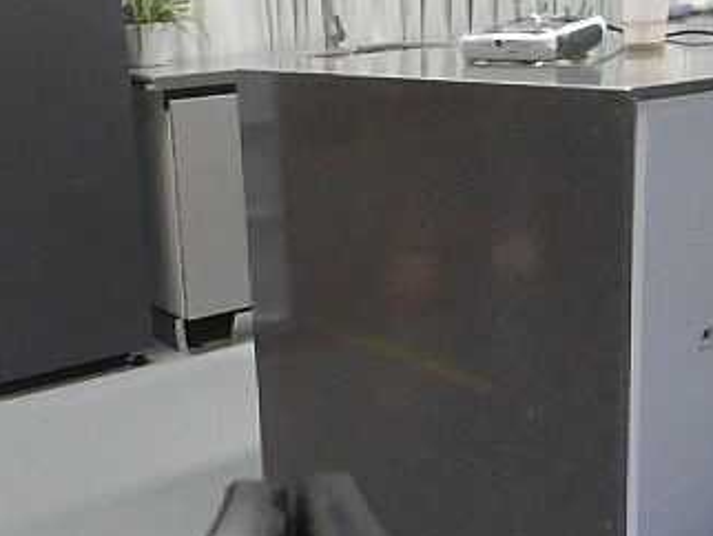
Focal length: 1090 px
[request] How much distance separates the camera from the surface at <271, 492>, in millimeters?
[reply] 110 millimeters.
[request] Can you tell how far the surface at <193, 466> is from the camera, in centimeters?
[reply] 247.1 centimeters.
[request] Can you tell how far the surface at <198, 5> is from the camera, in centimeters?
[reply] 380.8 centimeters.
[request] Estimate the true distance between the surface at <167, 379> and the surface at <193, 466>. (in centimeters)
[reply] 60.2 centimeters.
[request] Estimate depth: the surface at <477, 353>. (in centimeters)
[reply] 140.1 centimeters.
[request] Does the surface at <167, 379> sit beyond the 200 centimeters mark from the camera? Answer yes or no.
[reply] Yes.
